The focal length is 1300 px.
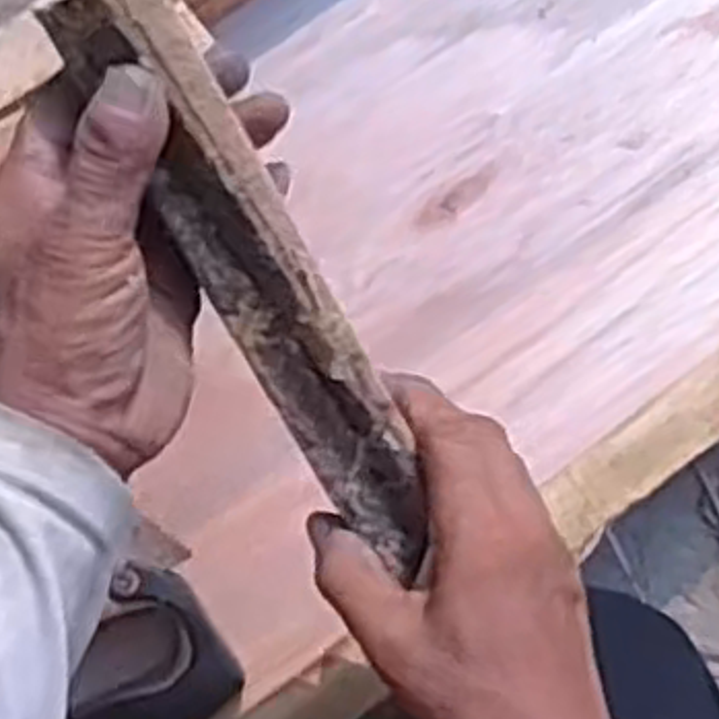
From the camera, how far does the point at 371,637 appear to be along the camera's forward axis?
0.46m

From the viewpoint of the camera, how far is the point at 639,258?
0.71m

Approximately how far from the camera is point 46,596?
41.6cm

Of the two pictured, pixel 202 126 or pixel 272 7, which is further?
pixel 272 7

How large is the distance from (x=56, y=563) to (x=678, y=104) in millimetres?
470

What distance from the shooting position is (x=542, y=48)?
0.75m

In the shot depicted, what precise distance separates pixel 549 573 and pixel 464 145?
33.5cm

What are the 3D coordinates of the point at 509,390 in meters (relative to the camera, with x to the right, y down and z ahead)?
(0.082, 0.017, 0.704)

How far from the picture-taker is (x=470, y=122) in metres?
0.74

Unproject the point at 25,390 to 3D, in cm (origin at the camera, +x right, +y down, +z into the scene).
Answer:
(-10.4, 1.0, 40.9)

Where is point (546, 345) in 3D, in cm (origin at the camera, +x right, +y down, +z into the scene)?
(10.3, -0.8, 70.9)

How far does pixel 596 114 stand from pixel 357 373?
13.48 inches

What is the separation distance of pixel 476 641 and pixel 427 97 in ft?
1.27

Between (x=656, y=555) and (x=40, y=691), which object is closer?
(x=40, y=691)

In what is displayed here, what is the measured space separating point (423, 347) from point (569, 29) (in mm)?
206

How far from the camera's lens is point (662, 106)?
0.73 metres

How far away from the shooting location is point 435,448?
1.517 feet

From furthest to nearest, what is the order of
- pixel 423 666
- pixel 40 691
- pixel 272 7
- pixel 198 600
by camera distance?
1. pixel 272 7
2. pixel 198 600
3. pixel 423 666
4. pixel 40 691

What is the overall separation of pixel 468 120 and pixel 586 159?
0.07 meters

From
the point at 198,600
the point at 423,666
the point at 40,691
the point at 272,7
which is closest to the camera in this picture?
the point at 40,691

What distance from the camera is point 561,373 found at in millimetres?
705

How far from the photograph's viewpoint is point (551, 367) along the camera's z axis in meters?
0.71
